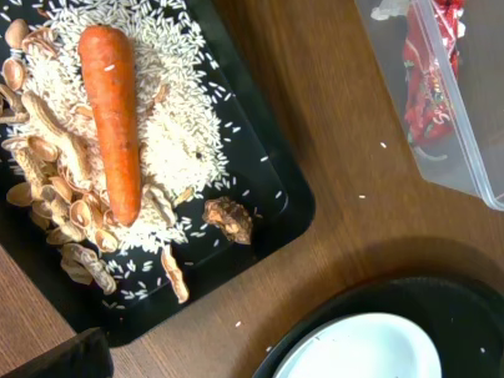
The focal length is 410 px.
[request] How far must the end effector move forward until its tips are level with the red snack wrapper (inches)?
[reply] 9.5 in
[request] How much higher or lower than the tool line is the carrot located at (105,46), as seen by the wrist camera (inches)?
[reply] 2.0 in up
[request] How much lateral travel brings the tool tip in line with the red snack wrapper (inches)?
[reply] 3.6 in to the right
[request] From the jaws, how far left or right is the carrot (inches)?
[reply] 5.0 in to the left
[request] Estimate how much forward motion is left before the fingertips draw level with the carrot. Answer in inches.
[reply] 7.7 in
